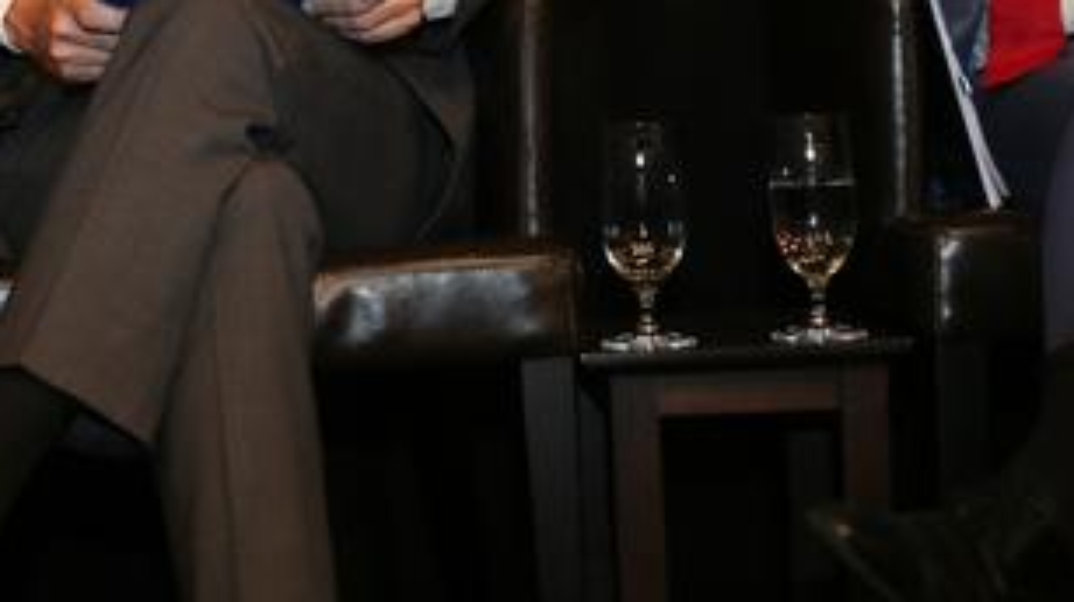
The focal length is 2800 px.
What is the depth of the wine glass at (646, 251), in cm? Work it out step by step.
Edges: (642, 120), (648, 353)
Actual size ≈ 24.4 cm
Size in pixels = √((648 − 642)² + (353 − 120)²) = 233 px
Distance = focal length × actual size / size in pixels = 2800 × 24.4 / 233 = 293.2 cm
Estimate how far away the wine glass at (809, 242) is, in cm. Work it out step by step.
Edges: (807, 111), (818, 345)
Actual size ≈ 24.6 cm
Size in pixels = √((818 − 807)² + (345 − 111)²) = 234 px
Distance = focal length × actual size / size in pixels = 2800 × 24.6 / 234 = 294.4 cm
